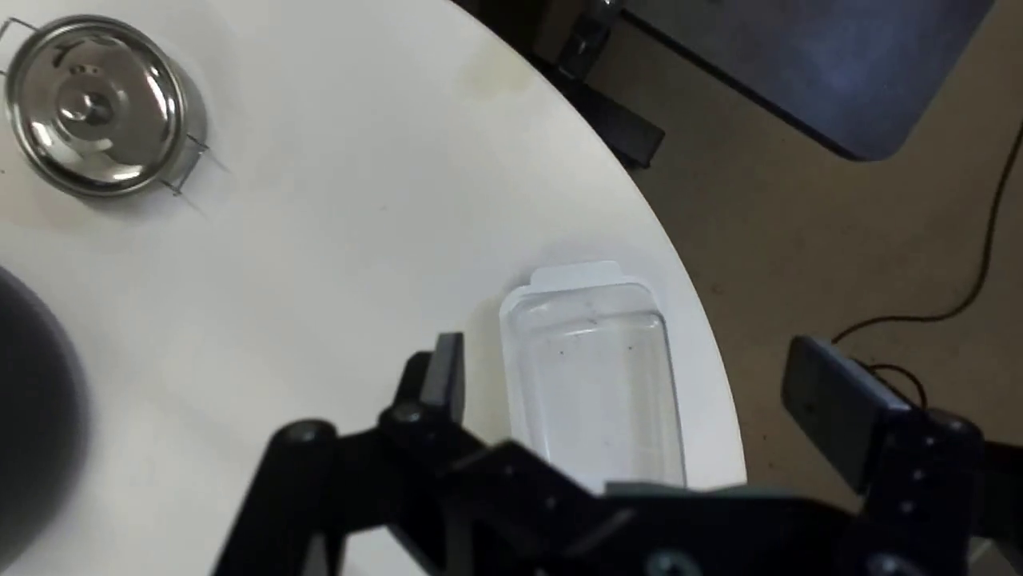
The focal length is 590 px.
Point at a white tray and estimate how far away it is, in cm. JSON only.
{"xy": [596, 385], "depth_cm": 39.3}
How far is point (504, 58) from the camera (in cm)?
36.8
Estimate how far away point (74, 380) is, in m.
0.388
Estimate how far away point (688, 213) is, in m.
1.178
